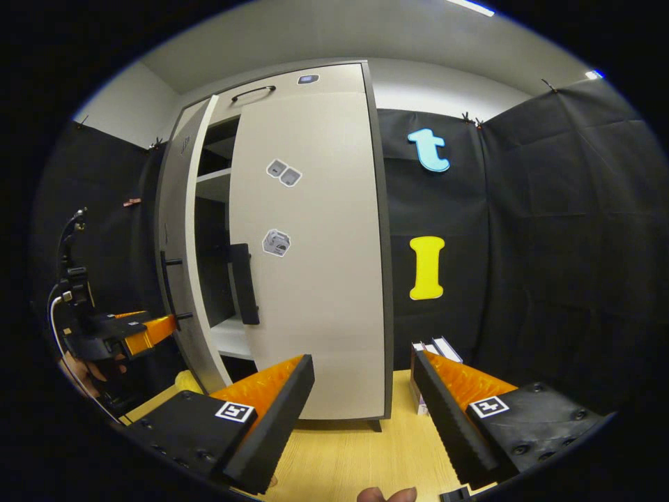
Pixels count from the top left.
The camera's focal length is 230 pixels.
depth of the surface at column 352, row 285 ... 0.36 metres
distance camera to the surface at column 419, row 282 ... 0.97 metres
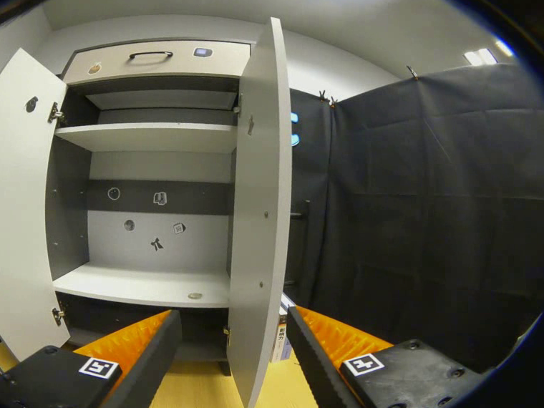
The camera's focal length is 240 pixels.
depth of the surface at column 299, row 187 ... 1.24 metres
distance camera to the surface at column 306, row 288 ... 1.28 metres
